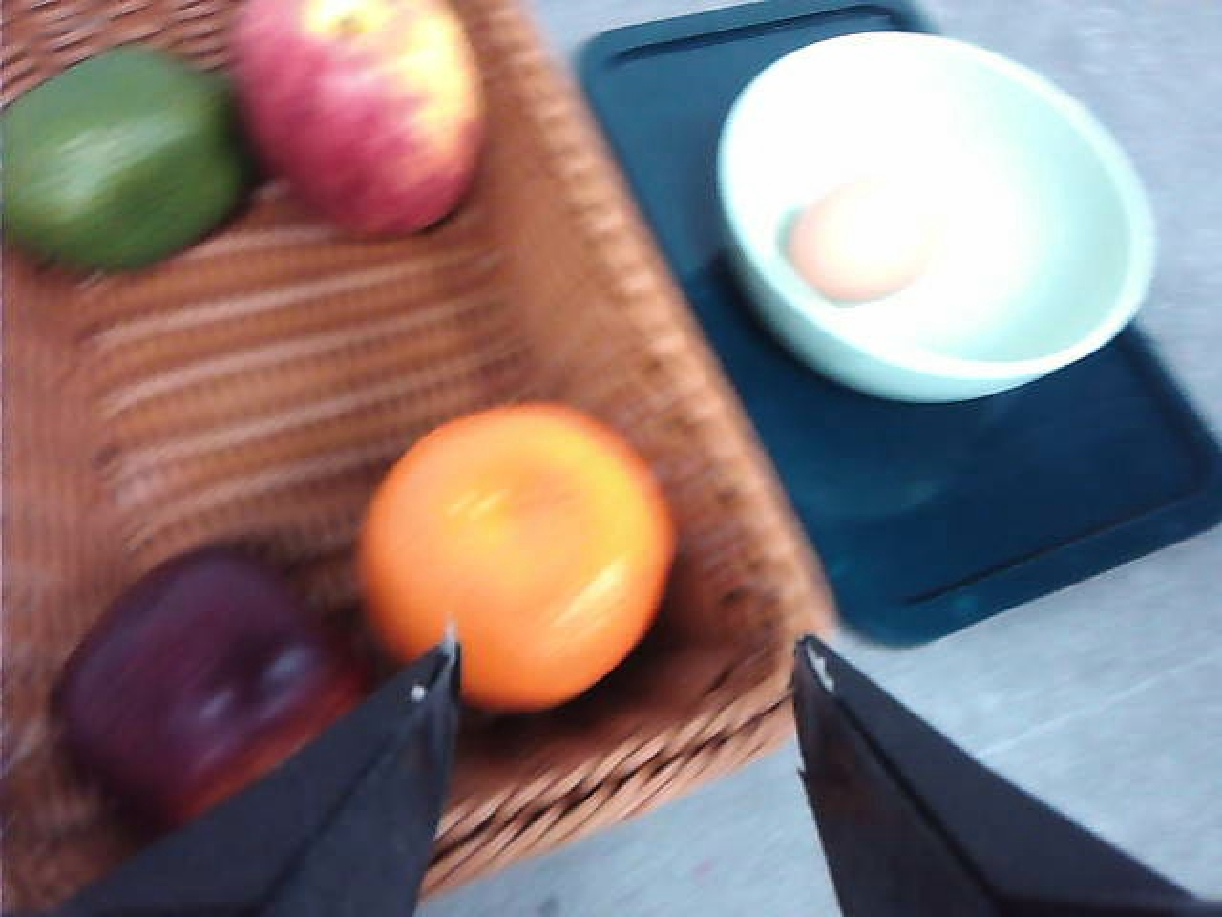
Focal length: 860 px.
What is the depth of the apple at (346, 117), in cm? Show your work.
Actual size ≈ 6.9 cm
Opposite edges: (245, 117), (482, 117)
Apparent size = 482 − 245 = 237 px
Depth = focal length × actual size / apparent size = 860 × 6.9 / 237 = 25.0 cm
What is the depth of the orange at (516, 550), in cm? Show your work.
Actual size ≈ 7.5 cm
Opposite edges: (391, 472), (644, 630)
Apparent size = √((644 − 391)² + (630 − 472)²) = 298 px
Depth = focal length × actual size / apparent size = 860 × 7.5 / 298 = 21.6 cm
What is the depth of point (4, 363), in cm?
23.8
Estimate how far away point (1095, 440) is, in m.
0.318
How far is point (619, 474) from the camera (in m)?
0.216
